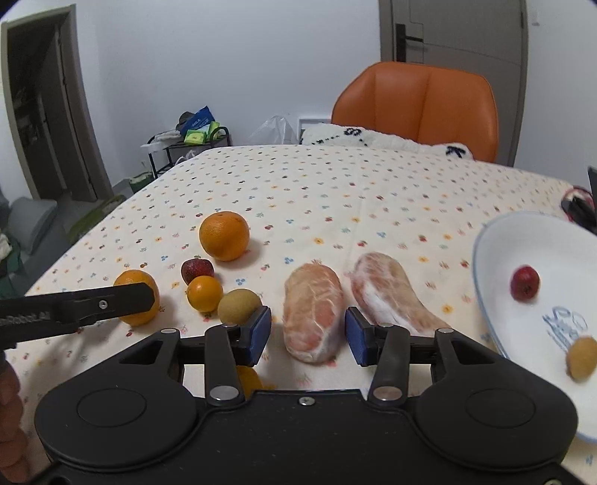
deeper of the spot at (459, 193) and the spot at (110, 390)	spot at (459, 193)
Euclidean the spot at (110, 390)–the spot at (391, 73) (centimetres)	86.5
the spot at (504, 389) z distance from camera (centimetres)	4.9
